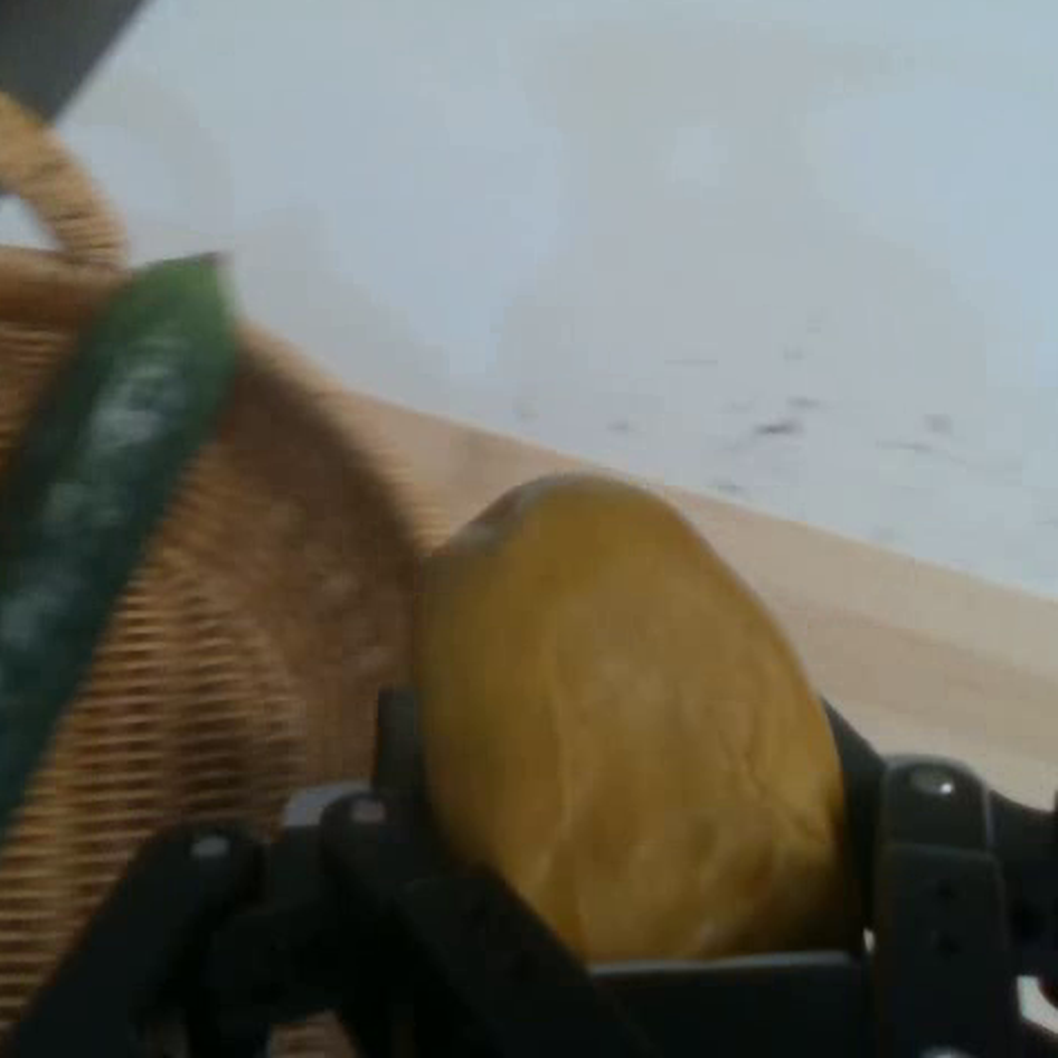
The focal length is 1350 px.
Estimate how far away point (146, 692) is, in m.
0.36
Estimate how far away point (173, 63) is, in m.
0.44
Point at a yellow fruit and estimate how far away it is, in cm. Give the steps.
Pixel: (627, 743)
Edges: (423, 737), (817, 699)
Size in the image = √((817 − 423)² + (737 − 699)²) = 396 px
True size ≈ 4.3 cm
Distance from the camera = focal length × true size ÷ size in the image = 1350 × 4.3 ÷ 396 = 14.7 cm
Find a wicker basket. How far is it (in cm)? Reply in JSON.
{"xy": [249, 649], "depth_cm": 36.4}
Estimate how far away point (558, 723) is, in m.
0.14
